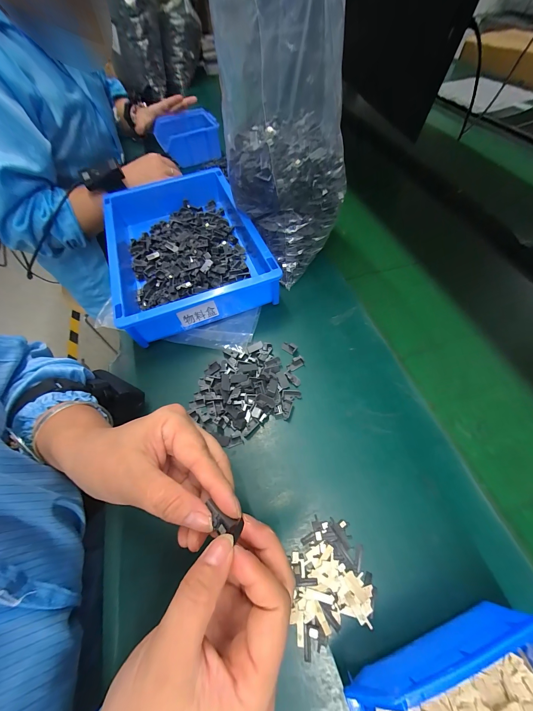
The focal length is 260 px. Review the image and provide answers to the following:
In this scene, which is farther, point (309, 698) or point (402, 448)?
point (402, 448)

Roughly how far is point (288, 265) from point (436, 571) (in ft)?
1.250

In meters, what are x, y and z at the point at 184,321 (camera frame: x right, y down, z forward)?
(-0.109, -0.045, 0.346)

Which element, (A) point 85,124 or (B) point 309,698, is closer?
(B) point 309,698

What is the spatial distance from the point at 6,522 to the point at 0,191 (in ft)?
1.705

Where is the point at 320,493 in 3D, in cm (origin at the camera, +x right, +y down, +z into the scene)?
(5.4, 13.7, 26.0)

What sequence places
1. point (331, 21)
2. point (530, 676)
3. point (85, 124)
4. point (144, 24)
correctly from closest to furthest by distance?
point (530, 676), point (331, 21), point (85, 124), point (144, 24)

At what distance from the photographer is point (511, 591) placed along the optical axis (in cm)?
20.7

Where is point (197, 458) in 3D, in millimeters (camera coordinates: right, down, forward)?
(-44, 65, 166)

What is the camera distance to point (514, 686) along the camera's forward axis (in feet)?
0.604

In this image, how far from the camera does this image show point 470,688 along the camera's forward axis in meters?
0.182

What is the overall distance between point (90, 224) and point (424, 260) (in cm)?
84.7

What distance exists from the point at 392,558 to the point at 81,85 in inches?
36.03

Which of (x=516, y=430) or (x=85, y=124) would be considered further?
(x=85, y=124)

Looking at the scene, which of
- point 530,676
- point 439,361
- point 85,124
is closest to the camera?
point 530,676

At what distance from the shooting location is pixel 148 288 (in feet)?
1.265

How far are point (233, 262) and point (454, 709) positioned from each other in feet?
1.590

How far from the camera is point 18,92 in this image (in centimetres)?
40.7

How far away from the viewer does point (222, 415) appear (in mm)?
301

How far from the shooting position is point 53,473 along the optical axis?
215 mm

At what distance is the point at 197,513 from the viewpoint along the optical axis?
15.4 cm

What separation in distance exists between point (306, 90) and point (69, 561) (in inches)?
18.63

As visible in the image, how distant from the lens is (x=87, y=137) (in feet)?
1.748
